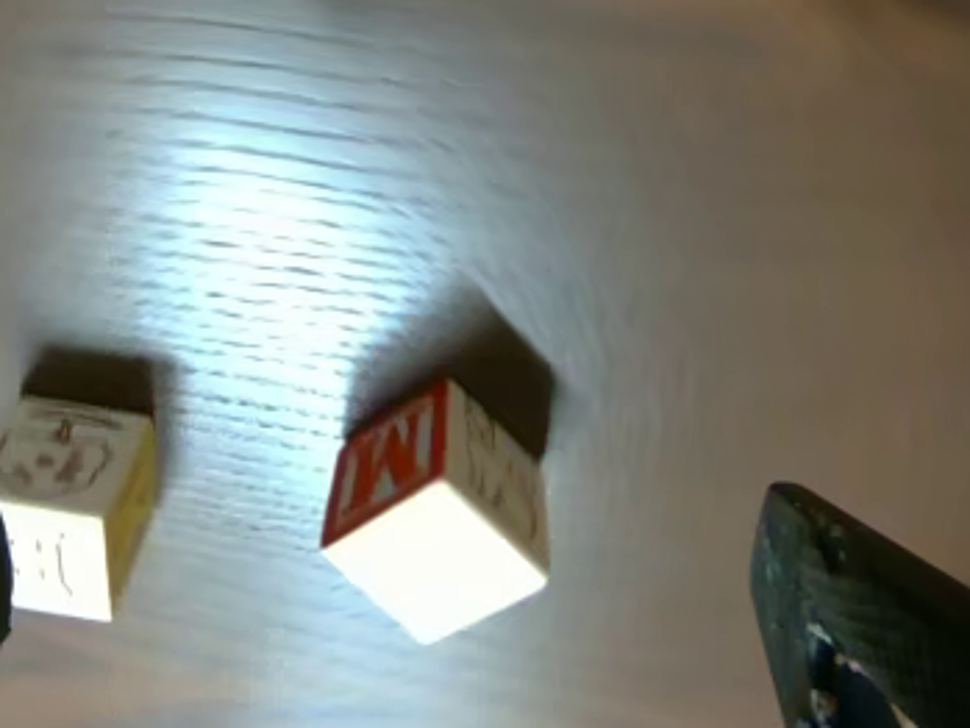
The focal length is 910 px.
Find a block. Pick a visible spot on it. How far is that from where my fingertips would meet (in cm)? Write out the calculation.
Where the fingertips would meet: at (362, 566), depth ≈ 9.5 cm
Block: at (437, 543), depth ≈ 16.0 cm
Ahead = object depth - fingertip depth = 16.0 - 9.5 = 6.5 cm
Right of the fingertips ≈ 1.3 cm
Down from the fingertips ≈ 2.0 cm
Straight-line distance = √(ahead² + right² + down²) = √(6.5² + 1.3² + 2.0²) = 6.9 cm
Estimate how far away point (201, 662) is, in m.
0.23
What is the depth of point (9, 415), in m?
0.20
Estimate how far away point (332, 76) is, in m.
0.16
